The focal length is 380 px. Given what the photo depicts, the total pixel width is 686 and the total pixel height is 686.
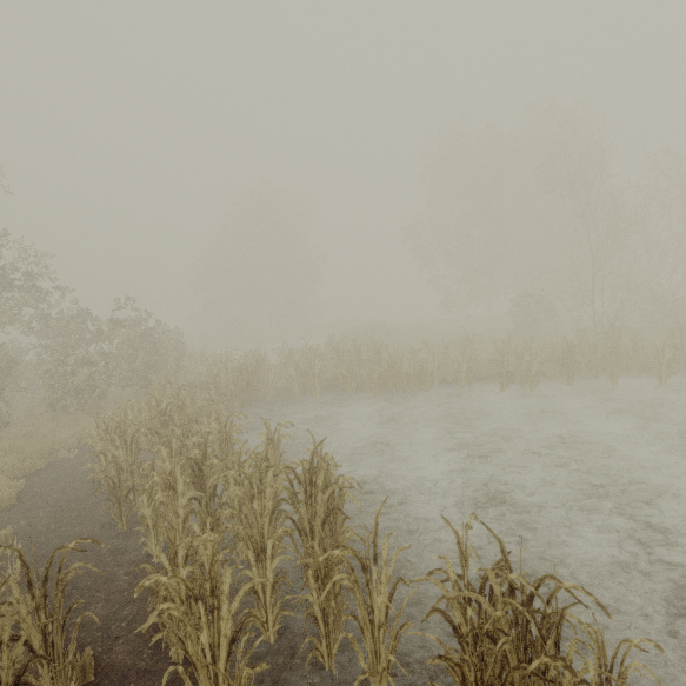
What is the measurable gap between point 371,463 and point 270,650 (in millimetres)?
4913

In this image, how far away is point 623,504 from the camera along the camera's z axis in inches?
255

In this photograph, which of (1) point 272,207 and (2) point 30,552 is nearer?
(2) point 30,552

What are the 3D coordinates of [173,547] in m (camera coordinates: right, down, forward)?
(-1.85, 2.23, 4.19)

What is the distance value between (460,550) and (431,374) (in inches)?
477

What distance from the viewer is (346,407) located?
13.7m

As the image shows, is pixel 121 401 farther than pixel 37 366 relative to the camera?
No

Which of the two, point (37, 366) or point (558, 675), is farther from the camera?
point (37, 366)

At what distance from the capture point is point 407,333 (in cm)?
3282

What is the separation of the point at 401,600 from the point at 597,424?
7979 millimetres

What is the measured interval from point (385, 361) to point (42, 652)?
37.9 ft

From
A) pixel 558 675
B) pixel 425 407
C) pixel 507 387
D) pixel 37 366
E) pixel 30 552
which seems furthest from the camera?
pixel 37 366

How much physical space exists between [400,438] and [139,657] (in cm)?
716

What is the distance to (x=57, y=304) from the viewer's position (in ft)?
52.7

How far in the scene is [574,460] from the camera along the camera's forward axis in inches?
322

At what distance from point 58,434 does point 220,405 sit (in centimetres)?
511

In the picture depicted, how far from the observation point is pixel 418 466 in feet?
28.2

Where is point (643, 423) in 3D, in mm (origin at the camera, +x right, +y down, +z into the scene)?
(7813, 2072, 9792)

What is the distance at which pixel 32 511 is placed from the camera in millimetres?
8205

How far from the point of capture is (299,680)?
398 centimetres

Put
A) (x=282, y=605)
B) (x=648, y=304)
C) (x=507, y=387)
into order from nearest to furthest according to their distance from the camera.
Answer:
(x=282, y=605), (x=507, y=387), (x=648, y=304)
